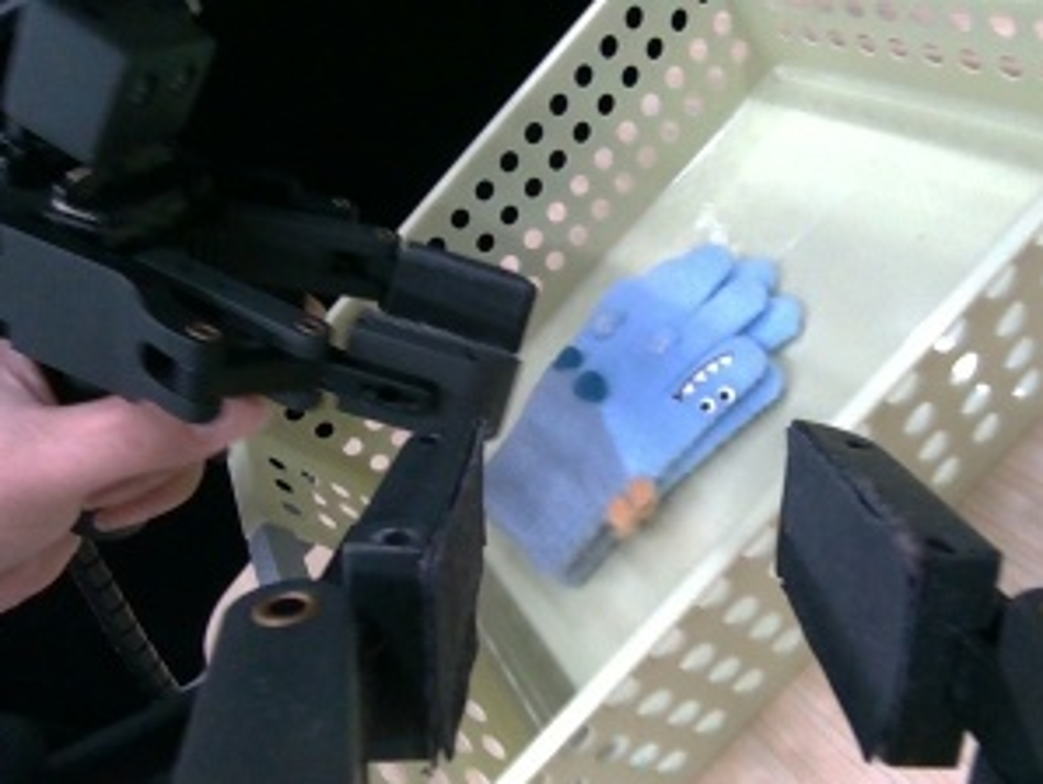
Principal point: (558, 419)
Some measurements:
With the camera at the origin and axes x right, y down, z forward, what are the coordinates of the fuzzy blue glove in millimeters?
Answer: (38, -15, 267)
